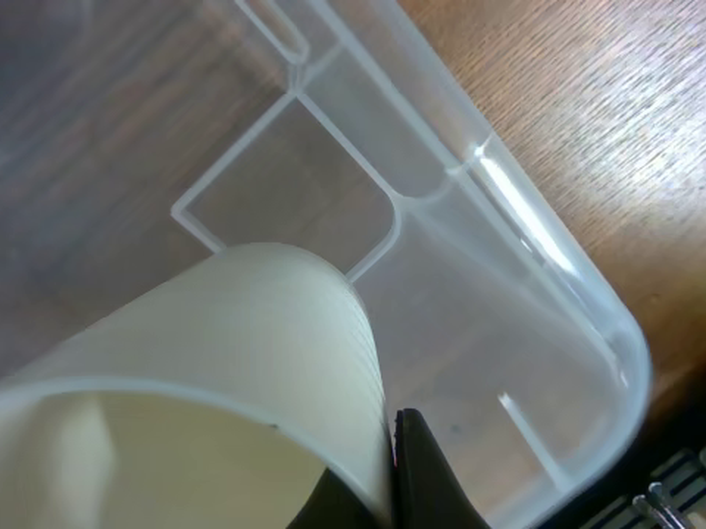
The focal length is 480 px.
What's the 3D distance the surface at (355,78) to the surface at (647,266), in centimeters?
18
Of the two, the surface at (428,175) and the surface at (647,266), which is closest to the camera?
surface at (428,175)
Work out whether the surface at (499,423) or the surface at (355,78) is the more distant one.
surface at (499,423)
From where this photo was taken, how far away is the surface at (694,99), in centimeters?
21
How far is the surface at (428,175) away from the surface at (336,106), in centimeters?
5
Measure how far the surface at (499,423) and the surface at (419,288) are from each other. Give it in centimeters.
10
